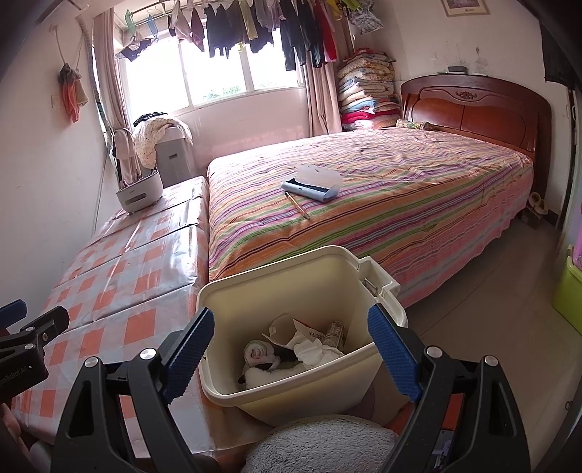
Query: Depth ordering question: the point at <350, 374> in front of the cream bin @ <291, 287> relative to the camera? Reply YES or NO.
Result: YES
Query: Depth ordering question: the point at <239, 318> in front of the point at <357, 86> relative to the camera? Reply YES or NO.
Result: YES
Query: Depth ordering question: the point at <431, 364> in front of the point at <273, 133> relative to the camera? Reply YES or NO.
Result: YES
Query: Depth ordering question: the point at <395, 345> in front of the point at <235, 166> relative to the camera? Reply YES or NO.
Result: YES
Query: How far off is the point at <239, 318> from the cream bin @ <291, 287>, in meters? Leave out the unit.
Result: 0.091
